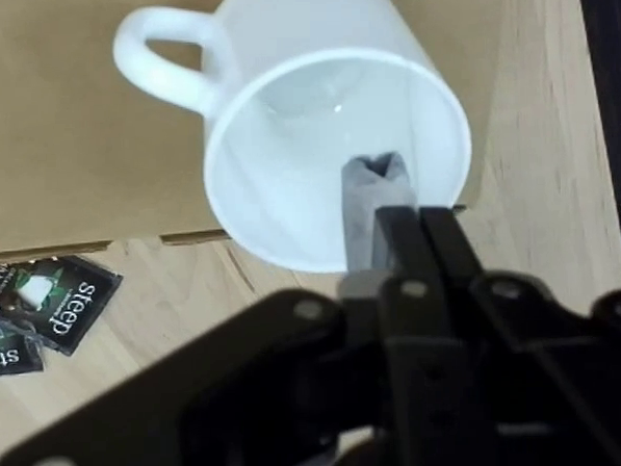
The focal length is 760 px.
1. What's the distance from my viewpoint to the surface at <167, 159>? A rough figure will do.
32 centimeters
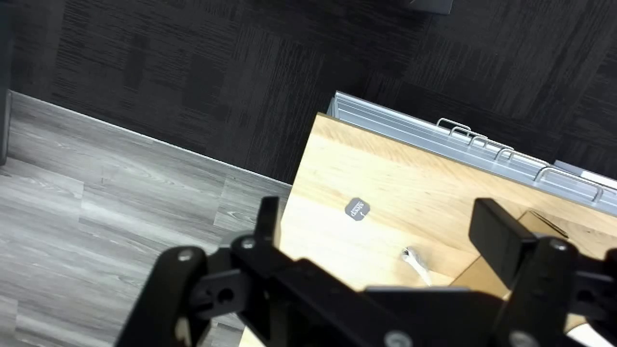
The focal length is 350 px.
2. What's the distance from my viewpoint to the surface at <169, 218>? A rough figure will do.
146 centimeters
